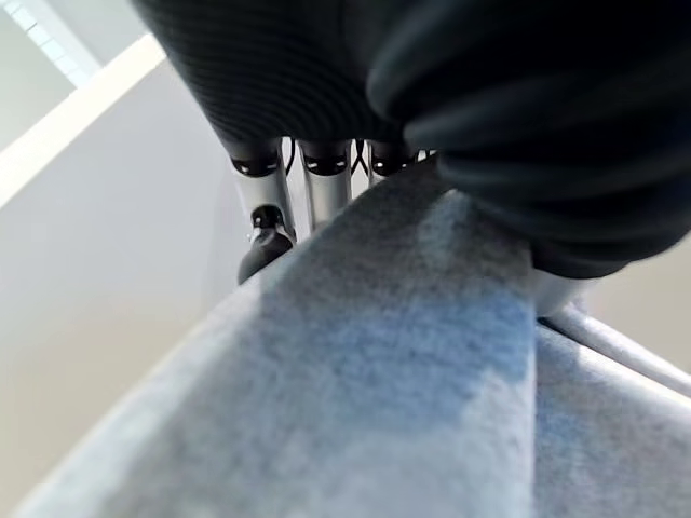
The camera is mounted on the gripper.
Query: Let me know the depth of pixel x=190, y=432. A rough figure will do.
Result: 6 cm
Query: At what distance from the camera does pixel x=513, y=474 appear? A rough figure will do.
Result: 6 cm
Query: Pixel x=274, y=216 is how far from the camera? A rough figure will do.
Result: 13 cm
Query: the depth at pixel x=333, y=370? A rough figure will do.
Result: 7 cm
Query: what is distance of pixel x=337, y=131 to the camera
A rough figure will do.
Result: 8 cm
